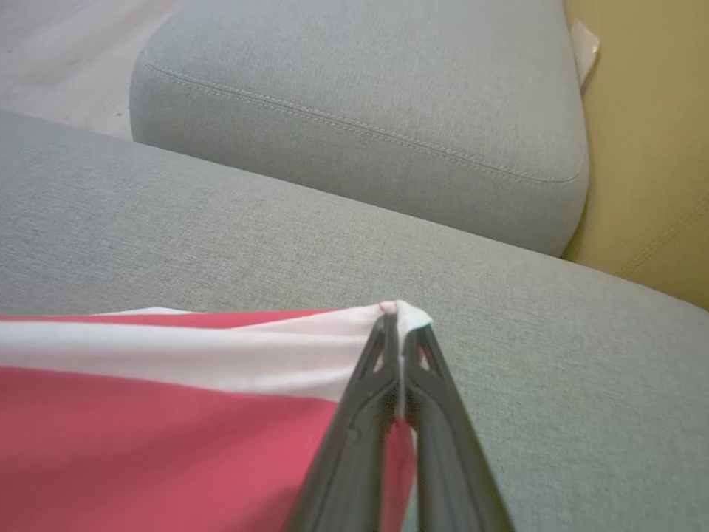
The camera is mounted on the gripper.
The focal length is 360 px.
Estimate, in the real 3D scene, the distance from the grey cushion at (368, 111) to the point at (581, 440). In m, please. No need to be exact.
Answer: 0.36
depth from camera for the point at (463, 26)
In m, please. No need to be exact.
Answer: 0.54
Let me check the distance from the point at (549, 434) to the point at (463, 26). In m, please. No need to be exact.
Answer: 0.57
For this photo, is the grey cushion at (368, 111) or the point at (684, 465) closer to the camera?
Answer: point at (684, 465)
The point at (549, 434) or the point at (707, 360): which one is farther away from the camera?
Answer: point at (707, 360)
